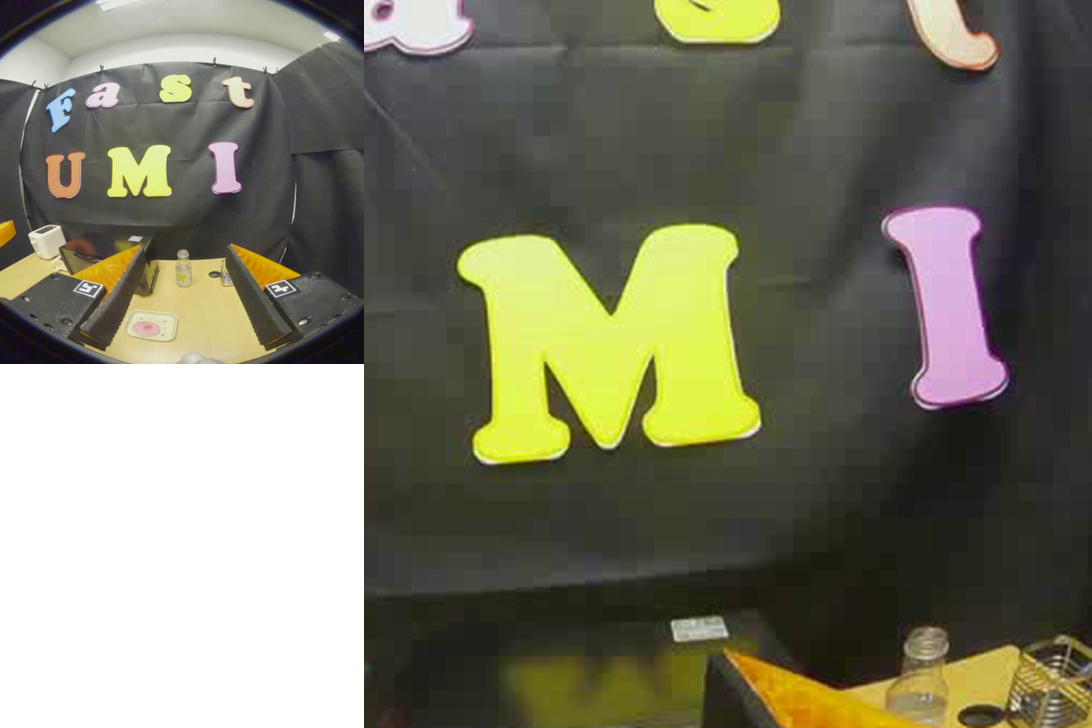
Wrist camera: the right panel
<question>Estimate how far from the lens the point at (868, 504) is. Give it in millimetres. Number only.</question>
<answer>825</answer>
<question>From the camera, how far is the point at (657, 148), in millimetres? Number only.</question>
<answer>801</answer>
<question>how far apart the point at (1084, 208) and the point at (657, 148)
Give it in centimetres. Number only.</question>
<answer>64.2</answer>
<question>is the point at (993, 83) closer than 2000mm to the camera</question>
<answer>Yes</answer>
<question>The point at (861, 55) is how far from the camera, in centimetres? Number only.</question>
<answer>88.6</answer>
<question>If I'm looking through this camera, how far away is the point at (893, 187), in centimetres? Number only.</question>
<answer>88.4</answer>
